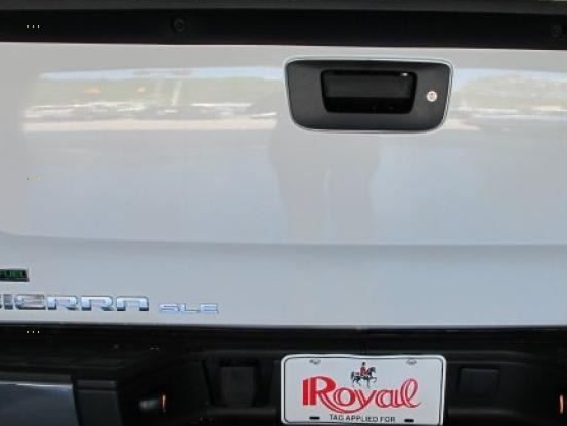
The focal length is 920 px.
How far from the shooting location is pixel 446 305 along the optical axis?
5.65ft

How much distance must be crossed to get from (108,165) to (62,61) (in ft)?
0.65

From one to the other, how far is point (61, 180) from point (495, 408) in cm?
92

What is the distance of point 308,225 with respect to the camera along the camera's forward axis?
5.51ft

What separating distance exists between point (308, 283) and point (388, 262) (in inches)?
6.1

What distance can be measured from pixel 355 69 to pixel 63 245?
63 cm

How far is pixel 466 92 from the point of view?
5.34 feet

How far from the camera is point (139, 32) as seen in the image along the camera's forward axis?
165 cm

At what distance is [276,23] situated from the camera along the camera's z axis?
5.42 feet

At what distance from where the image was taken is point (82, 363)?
1702 millimetres

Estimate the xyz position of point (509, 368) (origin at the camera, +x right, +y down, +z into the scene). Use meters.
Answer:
(0.43, 0.30, 1.72)

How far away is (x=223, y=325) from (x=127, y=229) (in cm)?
26

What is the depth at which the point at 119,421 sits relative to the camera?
1686 mm

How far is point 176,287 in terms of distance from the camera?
1.74 metres

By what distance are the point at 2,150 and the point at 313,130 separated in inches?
22.1

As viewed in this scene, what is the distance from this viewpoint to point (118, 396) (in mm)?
1670

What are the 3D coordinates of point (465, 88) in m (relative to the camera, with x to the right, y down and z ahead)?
(0.33, -0.22, 1.63)

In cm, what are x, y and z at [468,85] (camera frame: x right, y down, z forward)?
(33, -23, 163)
